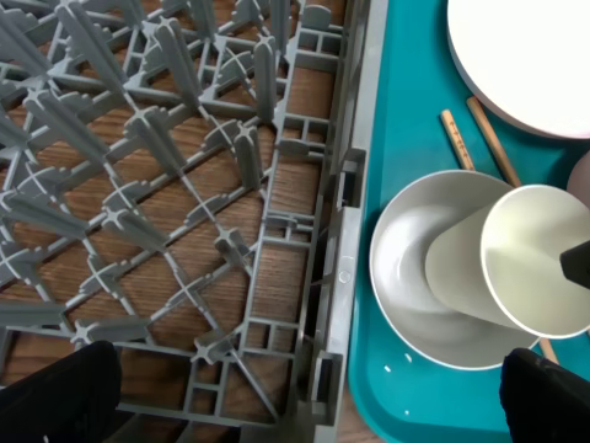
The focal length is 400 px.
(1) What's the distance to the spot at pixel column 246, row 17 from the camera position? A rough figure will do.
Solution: 0.30 m.
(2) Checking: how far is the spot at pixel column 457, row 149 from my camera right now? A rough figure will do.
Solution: 0.29 m.
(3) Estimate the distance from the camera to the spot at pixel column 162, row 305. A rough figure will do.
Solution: 0.26 m.
